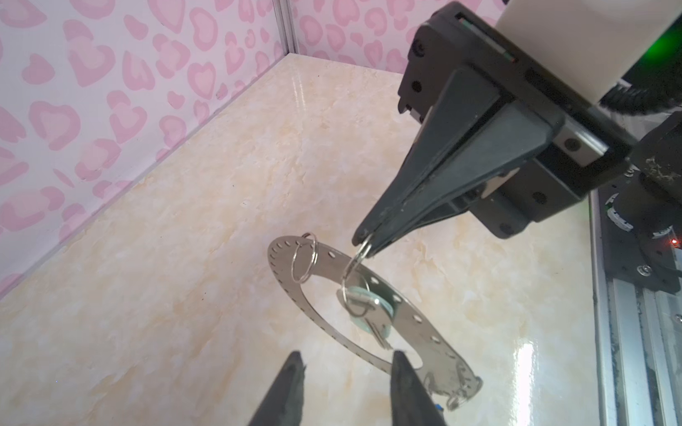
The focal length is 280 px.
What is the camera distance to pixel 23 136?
393 millimetres

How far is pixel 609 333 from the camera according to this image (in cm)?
31.6

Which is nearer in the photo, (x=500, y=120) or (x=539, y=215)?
(x=500, y=120)

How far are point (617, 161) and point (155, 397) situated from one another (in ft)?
1.397

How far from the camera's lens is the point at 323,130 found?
0.562 metres

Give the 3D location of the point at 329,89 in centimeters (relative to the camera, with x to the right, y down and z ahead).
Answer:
(-2.7, -27.2, 64.8)

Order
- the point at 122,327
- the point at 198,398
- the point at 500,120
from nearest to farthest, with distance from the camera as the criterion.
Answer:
1. the point at 500,120
2. the point at 198,398
3. the point at 122,327

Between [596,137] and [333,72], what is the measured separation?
0.668m

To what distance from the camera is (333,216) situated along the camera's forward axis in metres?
0.435

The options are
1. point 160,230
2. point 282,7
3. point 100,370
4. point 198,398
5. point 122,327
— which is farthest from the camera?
point 282,7

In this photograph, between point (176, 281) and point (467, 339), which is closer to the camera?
point (467, 339)

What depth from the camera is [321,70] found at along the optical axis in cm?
70.3

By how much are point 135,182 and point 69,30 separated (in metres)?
0.226

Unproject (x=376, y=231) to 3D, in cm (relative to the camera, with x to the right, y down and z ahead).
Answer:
(1.4, 0.7, 11.2)

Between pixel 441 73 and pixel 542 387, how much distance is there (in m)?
0.323

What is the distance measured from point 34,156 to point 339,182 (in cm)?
44.4

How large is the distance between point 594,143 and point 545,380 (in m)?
0.285

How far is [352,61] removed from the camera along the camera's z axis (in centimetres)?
77.1

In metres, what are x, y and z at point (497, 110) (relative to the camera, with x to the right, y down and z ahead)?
(0.064, -0.040, 0.113)

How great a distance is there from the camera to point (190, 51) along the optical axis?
56.4cm

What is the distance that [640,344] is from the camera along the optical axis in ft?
0.998

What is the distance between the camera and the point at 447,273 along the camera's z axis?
36.7cm
